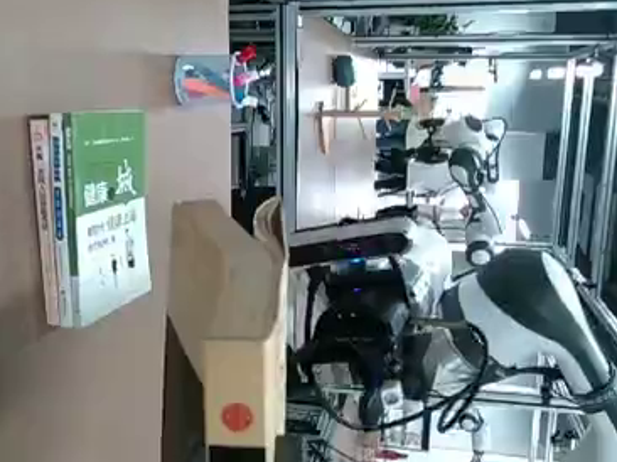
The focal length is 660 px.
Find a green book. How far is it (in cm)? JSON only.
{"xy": [105, 139], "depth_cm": 75.2}
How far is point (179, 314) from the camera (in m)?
0.161
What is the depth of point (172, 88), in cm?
104.2
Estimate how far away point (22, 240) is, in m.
0.684
